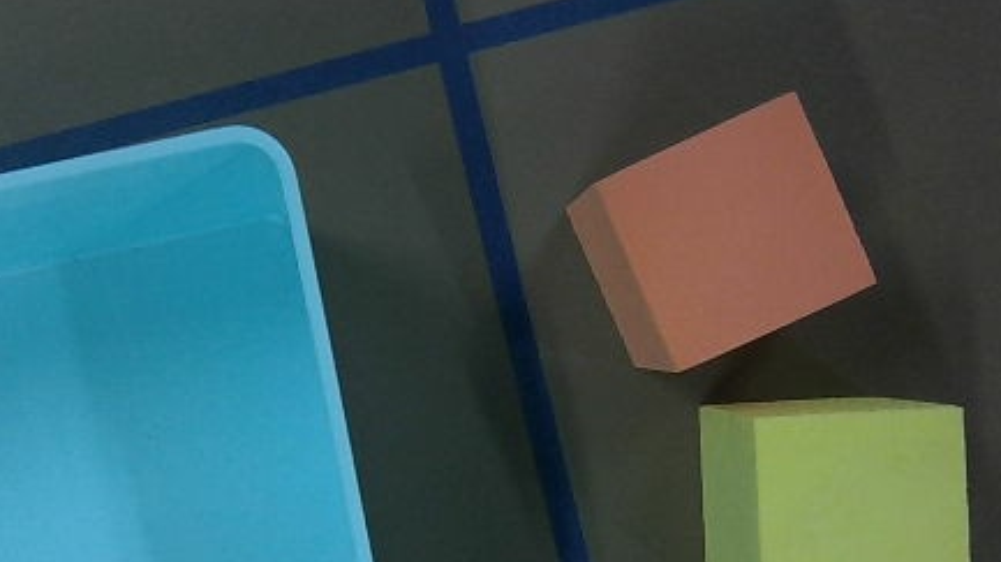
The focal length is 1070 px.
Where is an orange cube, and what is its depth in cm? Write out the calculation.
Position in the image: (717, 239)
Edges: (603, 291), (835, 187)
Size in pixels = sqrt((835 - 603)^2 + (291 - 187)^2) = 254 px
Physical size: about 7.4 cm
Depth = focal length * physical size / size in pixels = 1070 * 7.4 / 254 = 31.2 cm
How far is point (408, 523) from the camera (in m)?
0.374
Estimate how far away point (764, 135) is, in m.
0.308
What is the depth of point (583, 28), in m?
0.361
